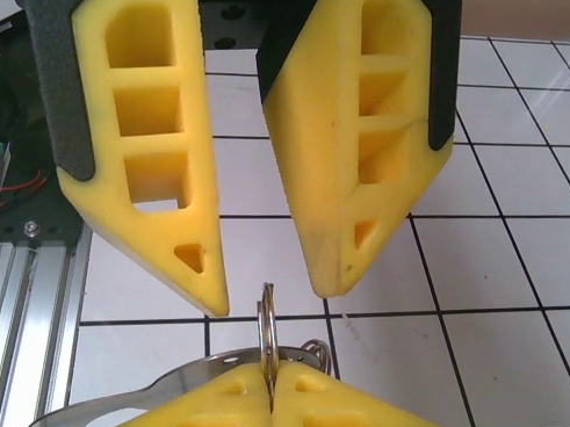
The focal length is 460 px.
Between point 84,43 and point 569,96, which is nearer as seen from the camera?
point 84,43

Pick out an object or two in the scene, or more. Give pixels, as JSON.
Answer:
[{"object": "keyring", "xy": [267, 326]}]

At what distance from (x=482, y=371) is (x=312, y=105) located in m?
0.355

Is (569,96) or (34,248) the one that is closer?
(34,248)

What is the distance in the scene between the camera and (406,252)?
0.433m

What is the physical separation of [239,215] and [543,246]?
30.2 centimetres

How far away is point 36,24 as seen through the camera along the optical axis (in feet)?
0.223

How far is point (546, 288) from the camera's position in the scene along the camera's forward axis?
436 millimetres

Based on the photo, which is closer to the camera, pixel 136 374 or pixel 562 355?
pixel 136 374

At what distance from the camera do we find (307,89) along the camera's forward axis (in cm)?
10.0

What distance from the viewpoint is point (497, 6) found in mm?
704

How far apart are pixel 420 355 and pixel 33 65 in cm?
36.8

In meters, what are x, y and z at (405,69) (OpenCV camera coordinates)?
(0.023, -0.027, 0.089)

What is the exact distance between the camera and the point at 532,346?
0.399m

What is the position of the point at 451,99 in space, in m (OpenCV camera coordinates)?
(0.033, -0.023, 0.093)

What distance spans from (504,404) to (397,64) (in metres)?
0.364

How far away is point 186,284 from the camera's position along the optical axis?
0.082 m

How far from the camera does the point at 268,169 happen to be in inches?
18.20
